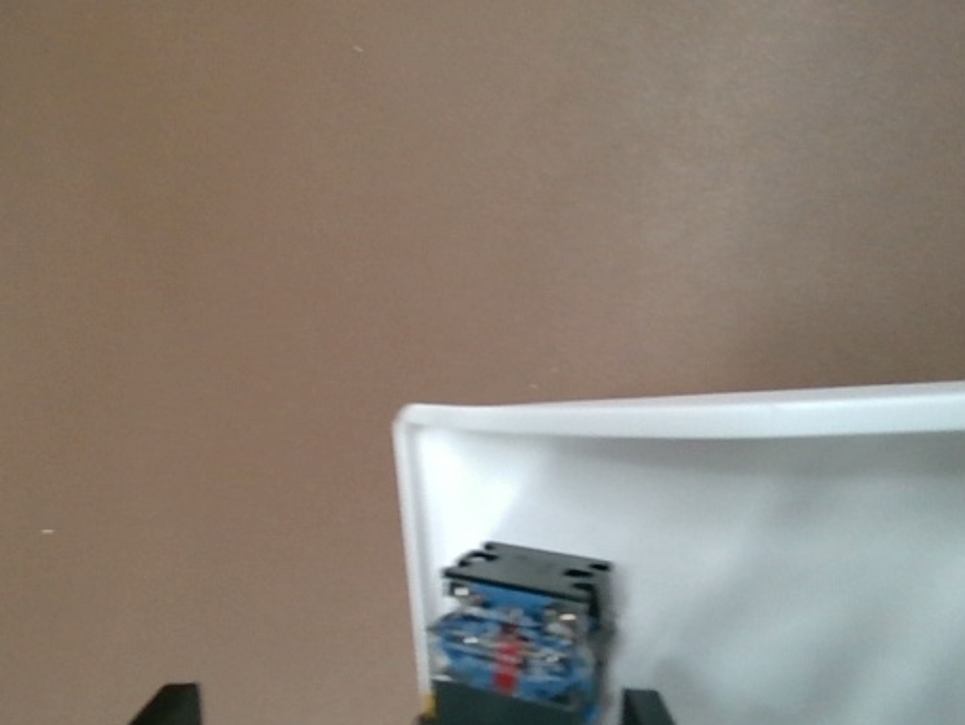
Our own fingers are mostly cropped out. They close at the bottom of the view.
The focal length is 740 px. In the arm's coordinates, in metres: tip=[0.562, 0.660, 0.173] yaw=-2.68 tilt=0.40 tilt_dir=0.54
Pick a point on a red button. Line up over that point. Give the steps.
Red button: at (511, 716)
Where the gripper would land: (436, 690)
Gap right in the picture ≈ 0.017 m
Gap up in the picture ≈ -0.003 m
Picture right, in the arm's axes = (cos(yaw), sin(yaw)) = (cos(-2.68), sin(-2.68)) = (-0.895, -0.445)
Picture up, in the arm's axes = (-sin(yaw), cos(yaw)) = (0.445, -0.895)
Move = gap right * picture right + gap up * picture up = 0.017 * (-0.895, -0.445) + (-0.003) * (0.445, -0.895) = (-0.017, -0.005) m
New position = tip + move = (0.562, 0.660) + (-0.017, -0.005) = (0.545, 0.655) m
Distance to move = sqrt((-0.017)^2 + (-0.005)^2) = 0.018 m
Lined up to begin with (within 0.02 m)? 0.018 < 0.02, so yes
